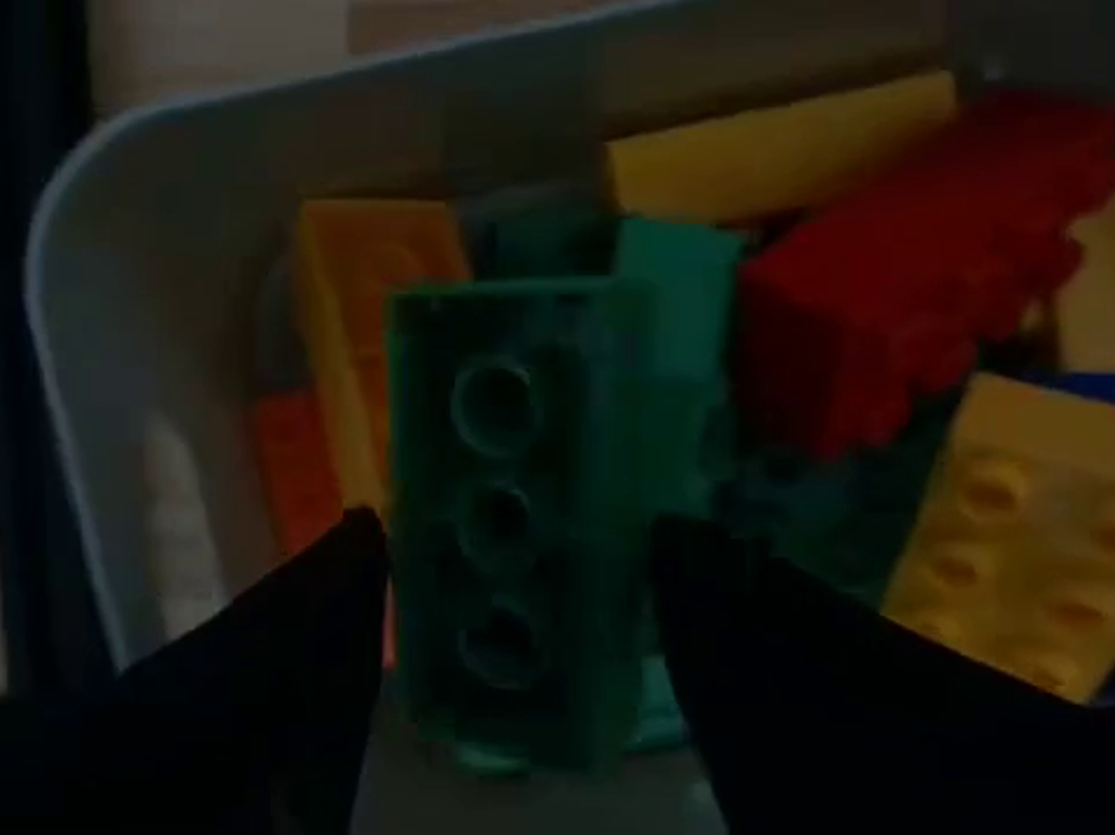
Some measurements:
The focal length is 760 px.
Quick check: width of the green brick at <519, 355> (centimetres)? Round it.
roughly 3 centimetres
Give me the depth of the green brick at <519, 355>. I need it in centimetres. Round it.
roughly 9 centimetres
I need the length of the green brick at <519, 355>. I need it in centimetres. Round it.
roughly 6 centimetres
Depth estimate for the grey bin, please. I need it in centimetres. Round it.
roughly 12 centimetres
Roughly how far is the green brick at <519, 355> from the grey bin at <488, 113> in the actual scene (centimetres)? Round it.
roughly 5 centimetres
